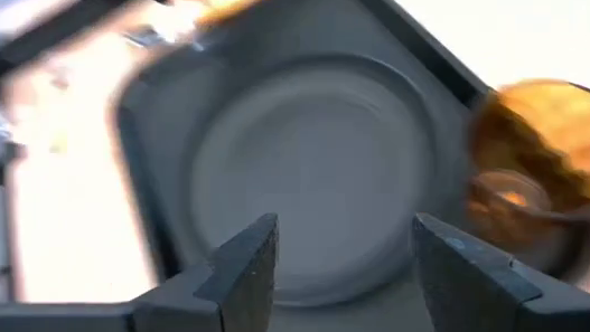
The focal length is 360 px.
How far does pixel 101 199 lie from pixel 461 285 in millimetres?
437

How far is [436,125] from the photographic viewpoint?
1.020 ft

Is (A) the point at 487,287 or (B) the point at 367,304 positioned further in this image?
(B) the point at 367,304

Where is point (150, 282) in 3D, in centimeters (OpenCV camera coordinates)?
(-14.1, 11.4, 36.4)

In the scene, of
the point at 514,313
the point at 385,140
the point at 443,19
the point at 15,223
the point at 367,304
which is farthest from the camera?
the point at 15,223

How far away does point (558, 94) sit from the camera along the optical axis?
0.214 meters

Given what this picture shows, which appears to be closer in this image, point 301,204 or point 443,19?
point 301,204

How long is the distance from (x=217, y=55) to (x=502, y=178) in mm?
360

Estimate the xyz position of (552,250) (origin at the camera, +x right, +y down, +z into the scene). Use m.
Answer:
(0.200, 0.066, 0.269)

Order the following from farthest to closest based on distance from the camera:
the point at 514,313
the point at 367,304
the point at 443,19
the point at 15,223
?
the point at 15,223, the point at 443,19, the point at 367,304, the point at 514,313

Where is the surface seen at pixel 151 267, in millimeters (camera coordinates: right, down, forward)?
(-137, 98, 355)

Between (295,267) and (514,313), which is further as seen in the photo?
(295,267)

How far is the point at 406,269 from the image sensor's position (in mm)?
294

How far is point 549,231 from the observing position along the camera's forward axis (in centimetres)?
27.3

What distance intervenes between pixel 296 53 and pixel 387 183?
0.206 metres

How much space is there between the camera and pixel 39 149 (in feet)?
1.641

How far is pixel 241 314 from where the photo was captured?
70mm

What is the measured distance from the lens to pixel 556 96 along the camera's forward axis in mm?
214

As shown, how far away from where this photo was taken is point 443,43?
384mm

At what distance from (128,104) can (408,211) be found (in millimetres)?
363

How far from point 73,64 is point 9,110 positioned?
113 mm

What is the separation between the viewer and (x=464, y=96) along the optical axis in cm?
34.1

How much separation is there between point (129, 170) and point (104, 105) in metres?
0.150
